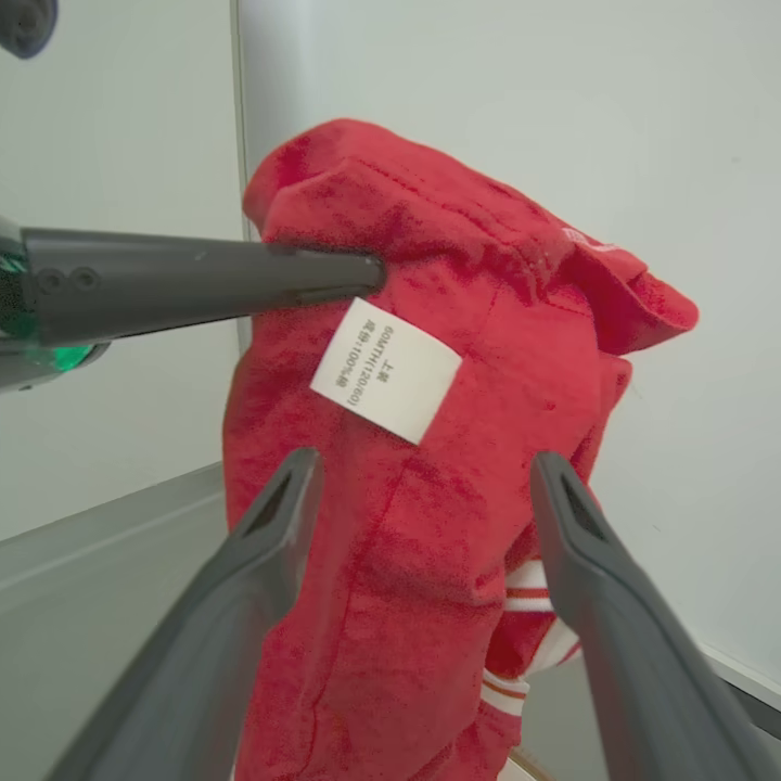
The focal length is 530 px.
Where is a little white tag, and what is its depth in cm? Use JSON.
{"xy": [388, 367], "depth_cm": 12.9}
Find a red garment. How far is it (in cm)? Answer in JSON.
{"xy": [418, 630], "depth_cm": 13.7}
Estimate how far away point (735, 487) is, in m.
0.573
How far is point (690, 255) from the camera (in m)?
0.538
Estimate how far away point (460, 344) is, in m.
0.135
